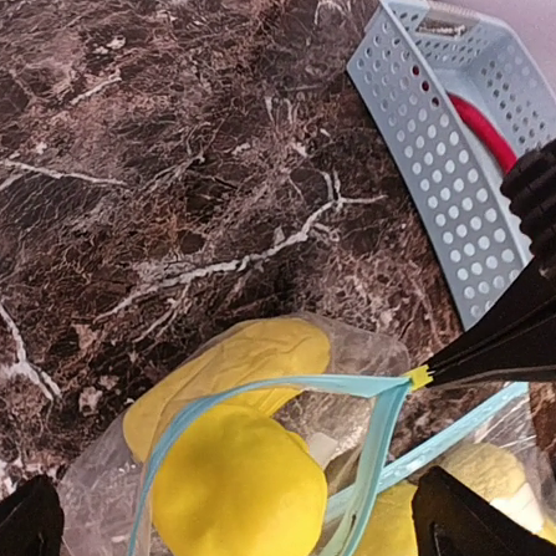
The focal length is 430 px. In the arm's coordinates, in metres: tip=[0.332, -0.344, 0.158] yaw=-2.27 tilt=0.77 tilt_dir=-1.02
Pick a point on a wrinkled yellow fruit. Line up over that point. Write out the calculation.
Wrinkled yellow fruit: pixel (238, 490)
Going straight down, the gripper lands at: (201, 473)
Error right in the picture ≈ 0.009 m
Error up in the picture ≈ -0.005 m
Picture right, in the arm's axes = (cos(yaw), sin(yaw)) = (cos(-2.27), sin(-2.27)) = (-0.644, -0.765)
Picture up, in the arm's axes = (-sin(yaw), cos(yaw)) = (0.765, -0.644)
Move = error right × picture right + error up × picture up = 0.009 × (-0.644, -0.765) + (-0.005) × (0.765, -0.644) = (-0.010, -0.004) m
Target = tip + move = (0.332, -0.344) + (-0.010, -0.004) = (0.322, -0.348) m
Length of the move = √((-0.010)² + (-0.004)²) = 0.011 m
Already lined up (within 0.02 m)? 0.011 < 0.02, so yes
